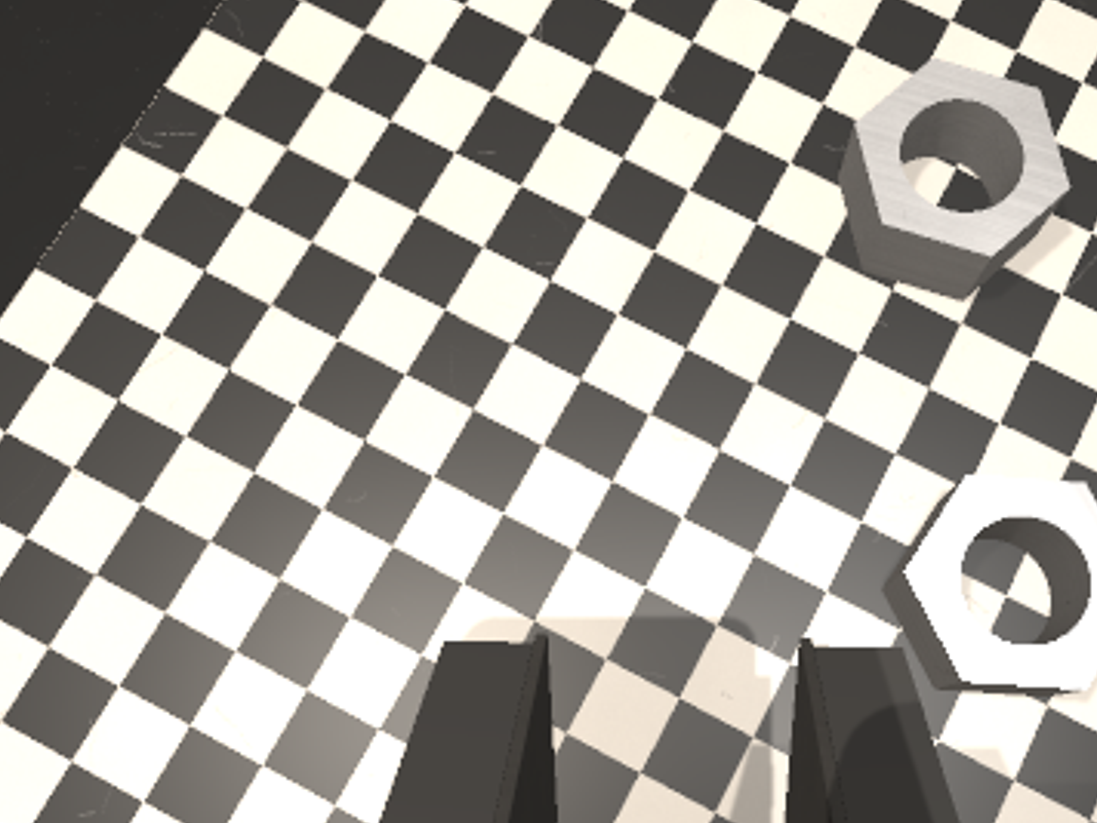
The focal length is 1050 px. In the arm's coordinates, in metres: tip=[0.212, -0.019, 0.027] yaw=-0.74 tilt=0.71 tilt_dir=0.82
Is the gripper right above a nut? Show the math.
Nut: at (1067, 568)
Going straight down, the gripper lands at: (665, 749)
Gap right in the image ≈ 0.076 m
Gap up in the image ≈ 0.035 m
Image right, in the arm's axes = (cos(yaw), sin(yaw)) = (cos(-0.74), sin(-0.74)) = (0.738, -0.674)
Image up, in the arm's axes = (-sin(yaw), cos(yaw)) = (0.674, 0.738)
Move = gap right × image right + gap up × image up = 0.076 × (0.738, -0.674) + 0.035 × (0.674, 0.738) = (0.080, -0.025) m
Goal = tip + move = (0.212, -0.019) + (0.080, -0.025) = (0.292, -0.044) m
Length of the move = √(0.080² + (-0.025)²) = 0.084 m
Lined up (within 0.02 m)? 0.084 ≥ 0.02, so no
